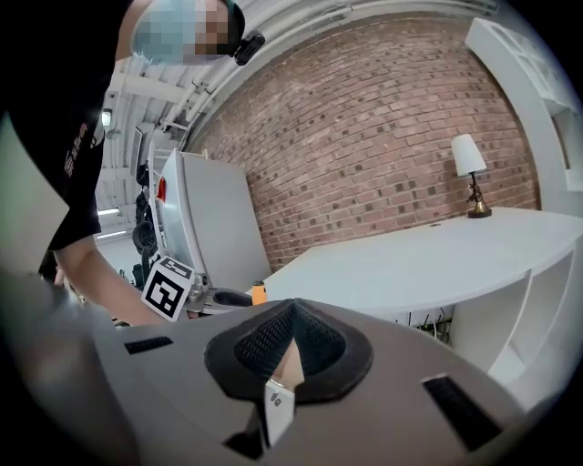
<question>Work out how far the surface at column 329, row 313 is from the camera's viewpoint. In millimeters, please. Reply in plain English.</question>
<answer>The range from the camera to the surface at column 329, row 313 is 80 mm.</answer>
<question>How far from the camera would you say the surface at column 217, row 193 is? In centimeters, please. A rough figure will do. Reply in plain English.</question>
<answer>The surface at column 217, row 193 is at a depth of 81 cm.</answer>
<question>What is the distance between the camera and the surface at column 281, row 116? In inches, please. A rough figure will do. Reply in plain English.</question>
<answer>In camera coordinates, the surface at column 281, row 116 has a depth of 35 in.</answer>
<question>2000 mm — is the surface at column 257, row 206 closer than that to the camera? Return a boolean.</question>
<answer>true</answer>
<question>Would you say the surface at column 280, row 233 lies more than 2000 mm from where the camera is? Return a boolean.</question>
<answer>false</answer>
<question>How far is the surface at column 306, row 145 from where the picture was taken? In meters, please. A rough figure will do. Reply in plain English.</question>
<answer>The estimated depth of the surface at column 306, row 145 from the camera is 0.86 m.</answer>
